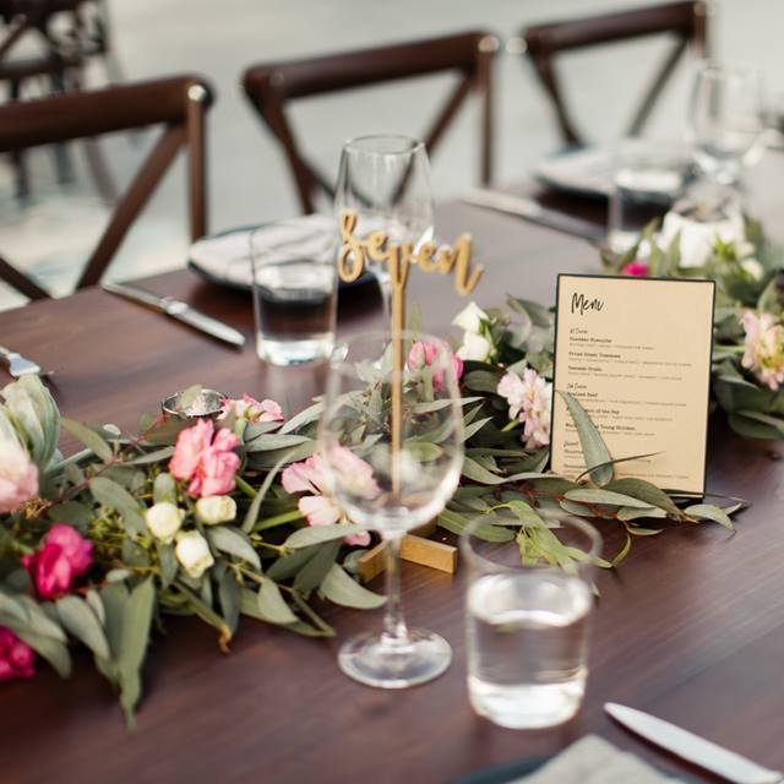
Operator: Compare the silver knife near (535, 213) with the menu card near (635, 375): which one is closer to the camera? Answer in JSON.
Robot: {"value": "menu card"}
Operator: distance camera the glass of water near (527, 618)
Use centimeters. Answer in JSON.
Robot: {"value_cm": 120.1}
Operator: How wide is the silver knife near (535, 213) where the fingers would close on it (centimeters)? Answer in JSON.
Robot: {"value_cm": 2.0}
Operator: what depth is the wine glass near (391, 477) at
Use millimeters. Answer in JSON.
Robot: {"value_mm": 1226}
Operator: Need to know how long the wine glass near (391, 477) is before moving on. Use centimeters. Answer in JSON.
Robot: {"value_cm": 21.6}
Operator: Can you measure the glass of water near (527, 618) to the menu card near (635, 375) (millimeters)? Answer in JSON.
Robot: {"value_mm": 294}
